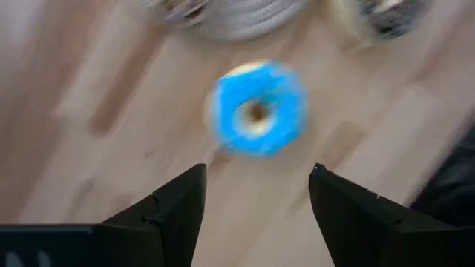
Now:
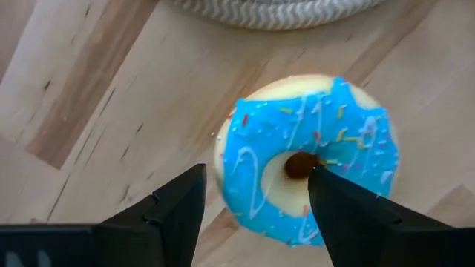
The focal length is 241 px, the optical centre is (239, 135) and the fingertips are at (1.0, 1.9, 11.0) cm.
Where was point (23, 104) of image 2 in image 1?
[84, 98]
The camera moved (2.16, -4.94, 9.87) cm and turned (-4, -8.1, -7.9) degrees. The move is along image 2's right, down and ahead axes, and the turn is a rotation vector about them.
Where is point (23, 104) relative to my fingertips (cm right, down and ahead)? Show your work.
Match in image 1: (84, 98)
Lens distortion: small
Without the rotation = (84, 98) rotated by (4, 8.1, 7.9) degrees = (133, 66)
Parallax in x = 133 − 23 = 110 px
Pixels from centre = 133 − 239 = -106 px
Depth = (focal length × move right − pixels from centre × move ahead) / parallax = (241 × 2.16 − (-106) × 9.87) / 110 = (520.56 − (-1046.22)) / 110 = 1566.78 / 110 = 14.2 cm
Right of the camera ≈ -12.9 cm
Down from the camera ≈ -1.8 cm
Offset = (right, down, depth) − fingertips = (-12.9, -1.8, 14.2) − (1.0, 1.9, 11.0) = (-13.9, -3.7, 3.2) cm
If I closed now, would that point be between the fingertips? no
